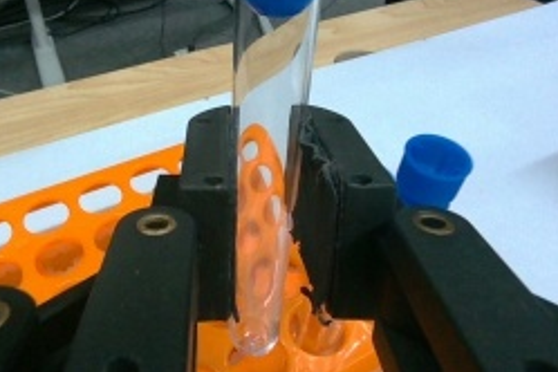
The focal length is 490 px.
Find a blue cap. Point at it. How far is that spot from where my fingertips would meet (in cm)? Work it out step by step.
Where the fingertips would meet: pixel (261, 165), depth ≈ 11.4 cm
Blue cap: pixel (435, 166), depth ≈ 11.9 cm
Forward = object depth − fingertip depth = 11.9 − 11.4 = 0.5 cm
Right of the fingertips ≈ 4.3 cm
Down from the fingertips ≈ 0.1 cm
Total distance = √(forward² + right² + down²) = √(0.5² + 4.3² + 0.1²) = 4.3 cm
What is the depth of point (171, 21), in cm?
182.0
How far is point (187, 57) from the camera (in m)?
0.429
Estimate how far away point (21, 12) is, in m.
1.907
